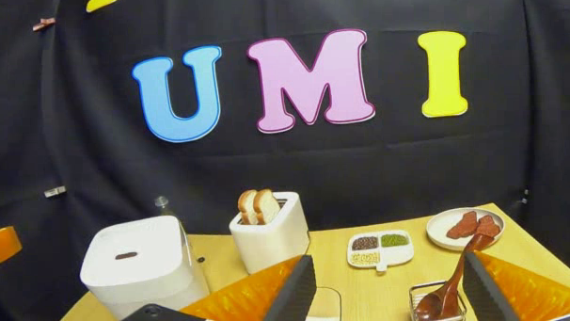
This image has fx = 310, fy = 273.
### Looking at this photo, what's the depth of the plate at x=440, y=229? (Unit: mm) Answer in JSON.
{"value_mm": 689}

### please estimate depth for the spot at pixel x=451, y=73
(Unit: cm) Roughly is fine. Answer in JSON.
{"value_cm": 82}

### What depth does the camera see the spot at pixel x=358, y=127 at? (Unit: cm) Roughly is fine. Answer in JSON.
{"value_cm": 88}

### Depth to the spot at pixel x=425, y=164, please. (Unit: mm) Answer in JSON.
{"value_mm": 892}

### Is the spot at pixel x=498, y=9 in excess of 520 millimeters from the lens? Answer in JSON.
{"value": true}

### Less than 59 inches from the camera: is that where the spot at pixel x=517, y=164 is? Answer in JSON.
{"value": true}

